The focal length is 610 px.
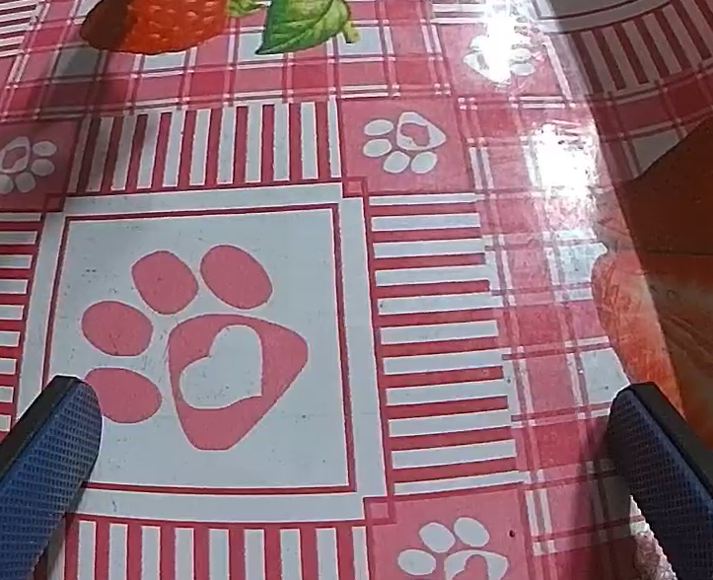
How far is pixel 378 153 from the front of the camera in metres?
0.138

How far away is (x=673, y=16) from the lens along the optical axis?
0.136 meters

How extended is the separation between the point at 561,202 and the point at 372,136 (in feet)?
0.154

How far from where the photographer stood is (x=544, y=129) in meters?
0.141

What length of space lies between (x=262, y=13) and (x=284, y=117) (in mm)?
40

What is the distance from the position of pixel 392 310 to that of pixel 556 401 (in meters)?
0.038

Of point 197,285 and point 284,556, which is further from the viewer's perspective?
point 197,285

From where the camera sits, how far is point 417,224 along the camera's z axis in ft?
0.428

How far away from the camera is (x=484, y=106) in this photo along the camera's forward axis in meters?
0.144

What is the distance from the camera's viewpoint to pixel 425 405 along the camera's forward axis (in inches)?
4.51

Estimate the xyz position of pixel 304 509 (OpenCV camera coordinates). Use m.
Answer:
(-0.009, 0.040, 0.106)

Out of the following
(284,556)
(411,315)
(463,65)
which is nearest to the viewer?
(284,556)

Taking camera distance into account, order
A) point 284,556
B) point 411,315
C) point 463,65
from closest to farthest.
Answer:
1. point 284,556
2. point 411,315
3. point 463,65

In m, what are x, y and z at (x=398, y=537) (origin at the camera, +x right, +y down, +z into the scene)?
(0.008, 0.045, 0.104)

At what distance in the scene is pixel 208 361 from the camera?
11.8 cm

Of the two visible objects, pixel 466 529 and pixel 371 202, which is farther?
pixel 371 202

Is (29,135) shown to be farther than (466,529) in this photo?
Yes

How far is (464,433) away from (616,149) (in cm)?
8.0

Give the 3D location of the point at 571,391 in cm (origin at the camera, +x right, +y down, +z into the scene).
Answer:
(4.3, 2.1, 11.6)

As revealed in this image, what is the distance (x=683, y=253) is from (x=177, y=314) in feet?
0.362

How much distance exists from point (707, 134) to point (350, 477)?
111 mm

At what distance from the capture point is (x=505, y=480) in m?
0.108

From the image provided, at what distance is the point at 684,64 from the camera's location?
13.2cm
